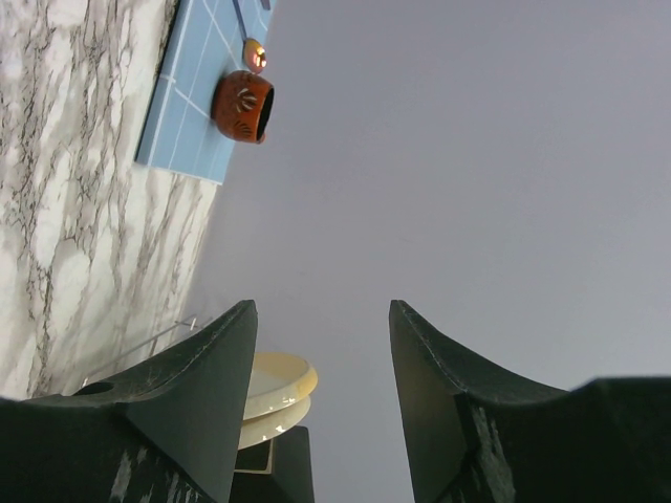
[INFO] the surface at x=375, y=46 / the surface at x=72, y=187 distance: 0.547 metres
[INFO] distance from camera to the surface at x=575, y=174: 0.678 metres
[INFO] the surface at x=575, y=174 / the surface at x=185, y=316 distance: 0.692 metres
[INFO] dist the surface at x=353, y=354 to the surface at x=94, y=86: 0.563 metres
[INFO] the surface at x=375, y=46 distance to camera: 0.659 metres
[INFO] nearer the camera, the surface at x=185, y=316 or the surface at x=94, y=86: the surface at x=94, y=86
